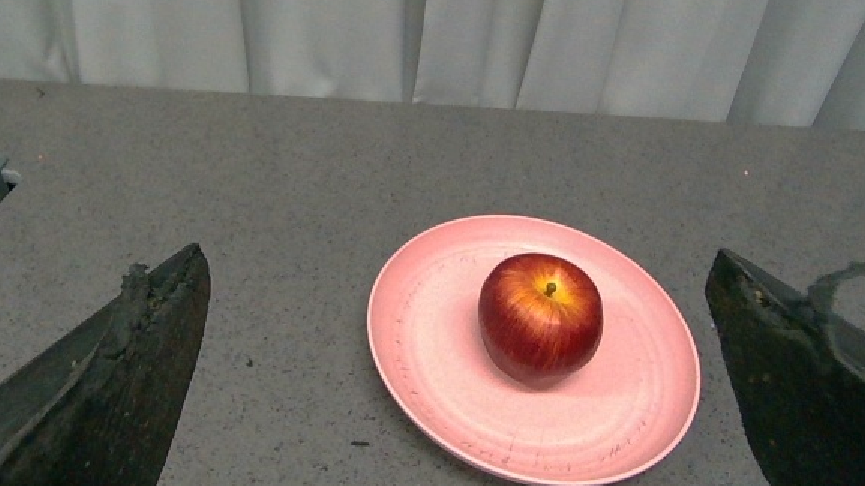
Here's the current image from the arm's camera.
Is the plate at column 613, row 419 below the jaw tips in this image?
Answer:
yes
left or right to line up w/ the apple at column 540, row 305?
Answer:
right
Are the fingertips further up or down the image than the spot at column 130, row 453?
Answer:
up
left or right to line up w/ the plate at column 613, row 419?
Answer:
right
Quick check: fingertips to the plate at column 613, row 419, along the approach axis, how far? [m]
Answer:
0.168 m
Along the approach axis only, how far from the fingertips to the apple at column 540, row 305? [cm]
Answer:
19.5 cm
